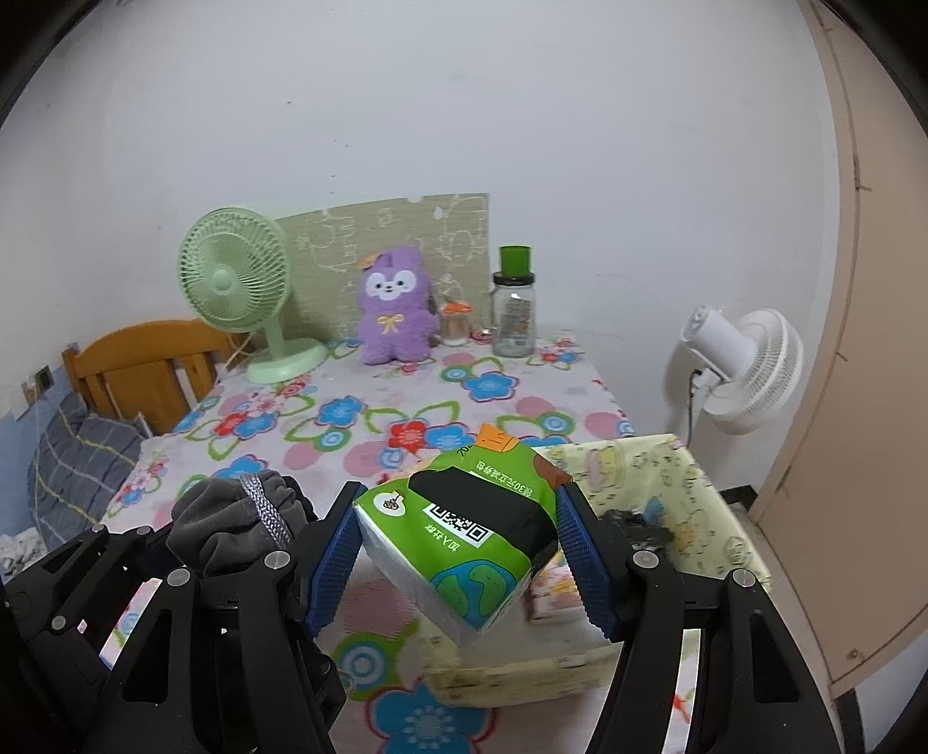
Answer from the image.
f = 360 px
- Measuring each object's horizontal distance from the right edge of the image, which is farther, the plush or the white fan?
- the plush
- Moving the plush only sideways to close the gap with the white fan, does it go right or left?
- right
